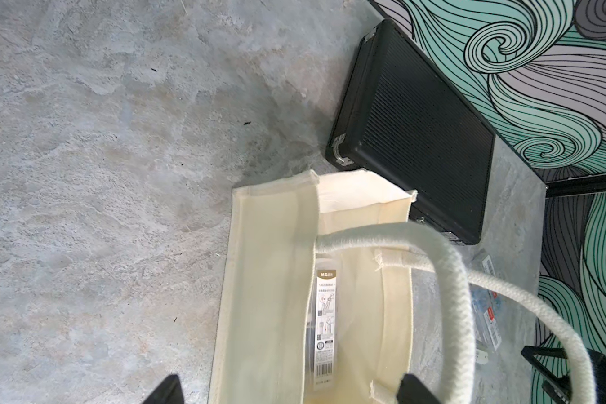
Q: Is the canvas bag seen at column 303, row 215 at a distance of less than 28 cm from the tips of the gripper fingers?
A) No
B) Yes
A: B
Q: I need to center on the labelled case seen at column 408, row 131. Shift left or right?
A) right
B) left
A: A
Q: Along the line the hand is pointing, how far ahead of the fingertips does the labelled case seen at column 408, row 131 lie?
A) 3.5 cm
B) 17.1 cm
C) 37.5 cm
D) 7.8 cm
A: C
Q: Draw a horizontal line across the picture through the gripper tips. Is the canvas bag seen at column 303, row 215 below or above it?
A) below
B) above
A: B
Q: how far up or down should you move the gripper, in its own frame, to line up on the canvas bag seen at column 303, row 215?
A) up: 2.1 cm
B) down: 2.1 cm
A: B
